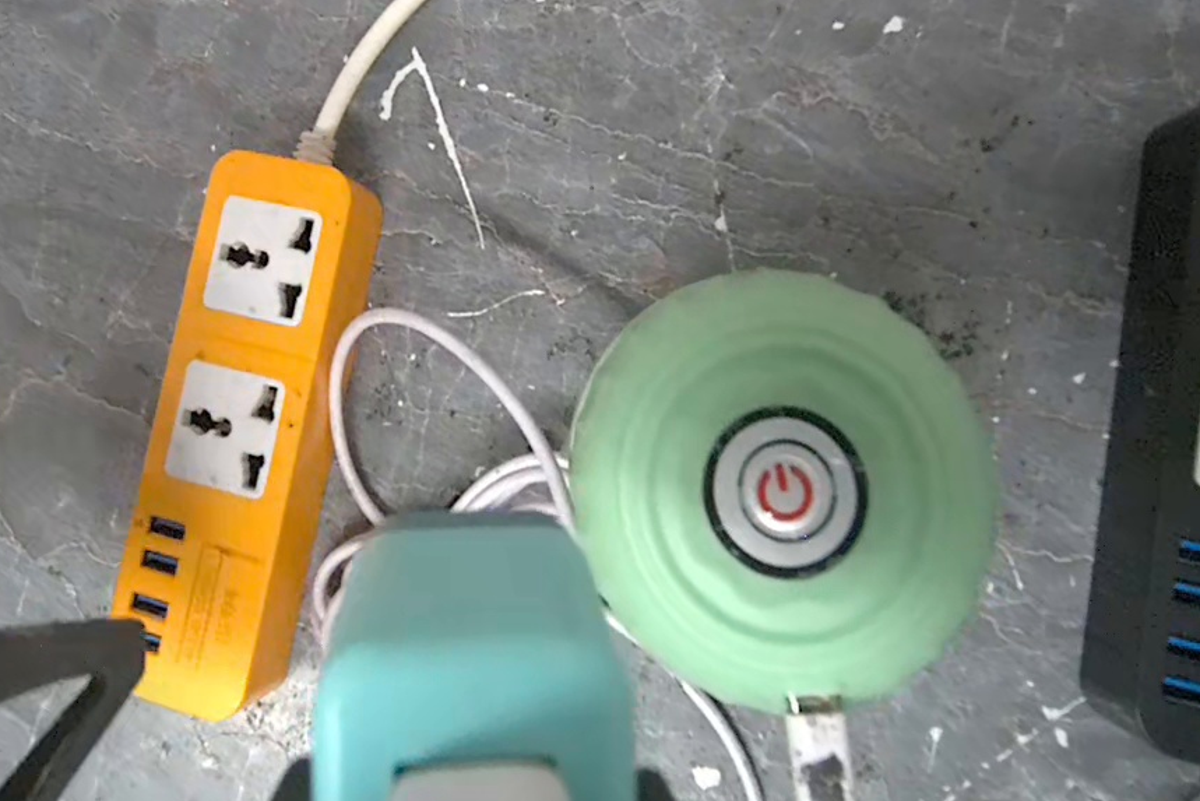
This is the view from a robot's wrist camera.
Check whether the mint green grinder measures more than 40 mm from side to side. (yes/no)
yes
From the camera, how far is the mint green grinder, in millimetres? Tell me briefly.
Close to 177 mm.
